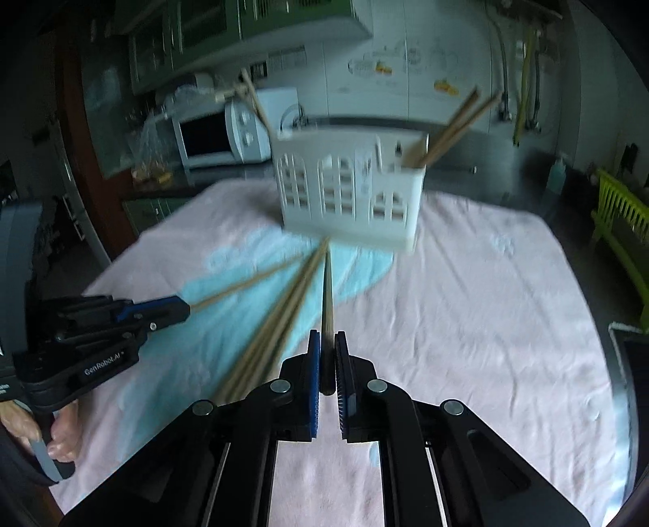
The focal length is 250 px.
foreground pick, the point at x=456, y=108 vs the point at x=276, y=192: point at x=276, y=192
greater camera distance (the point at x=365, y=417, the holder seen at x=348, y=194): holder seen at x=348, y=194
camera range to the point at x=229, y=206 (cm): 46.5
